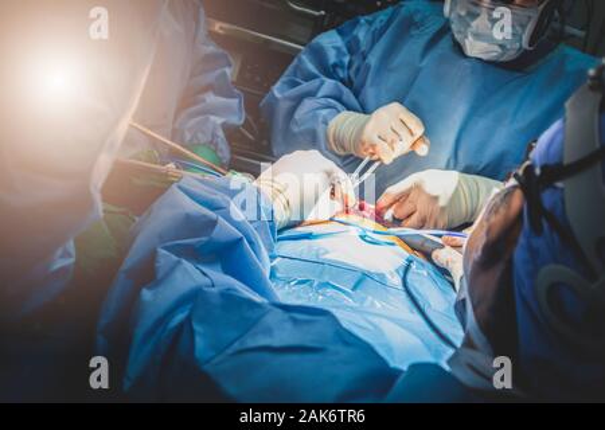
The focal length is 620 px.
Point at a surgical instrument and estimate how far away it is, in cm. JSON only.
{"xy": [179, 148], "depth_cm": 105.1}
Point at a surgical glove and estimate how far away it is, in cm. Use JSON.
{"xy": [437, 199], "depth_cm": 115.1}
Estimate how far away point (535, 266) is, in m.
0.620
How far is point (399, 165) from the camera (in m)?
1.366
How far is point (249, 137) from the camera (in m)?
1.723
